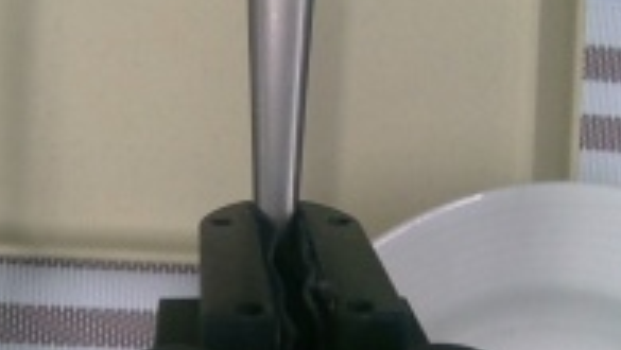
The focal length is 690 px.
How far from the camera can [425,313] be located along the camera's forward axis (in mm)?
190

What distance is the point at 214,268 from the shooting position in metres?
0.087

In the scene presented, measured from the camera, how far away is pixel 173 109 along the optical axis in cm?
19.8

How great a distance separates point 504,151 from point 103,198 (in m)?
0.124

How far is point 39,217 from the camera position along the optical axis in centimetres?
18.6

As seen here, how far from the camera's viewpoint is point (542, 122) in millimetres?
226

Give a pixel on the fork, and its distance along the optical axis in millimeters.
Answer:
(281, 11), 85 millimeters

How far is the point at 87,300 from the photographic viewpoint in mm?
191

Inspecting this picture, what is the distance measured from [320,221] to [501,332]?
124 mm

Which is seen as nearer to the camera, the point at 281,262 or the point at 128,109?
the point at 281,262

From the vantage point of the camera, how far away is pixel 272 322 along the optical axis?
0.076m

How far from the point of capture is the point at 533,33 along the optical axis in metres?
0.231

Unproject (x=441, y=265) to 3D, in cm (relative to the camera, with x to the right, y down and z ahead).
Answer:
(3.4, 2.4, 18.9)

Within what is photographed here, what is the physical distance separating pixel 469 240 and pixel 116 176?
99 millimetres

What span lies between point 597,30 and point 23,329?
20.1 centimetres

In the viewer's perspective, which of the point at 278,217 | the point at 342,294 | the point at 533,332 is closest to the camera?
the point at 342,294

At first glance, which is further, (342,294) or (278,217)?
(278,217)

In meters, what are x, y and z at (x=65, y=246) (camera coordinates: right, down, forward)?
(-0.068, 0.020, 0.184)
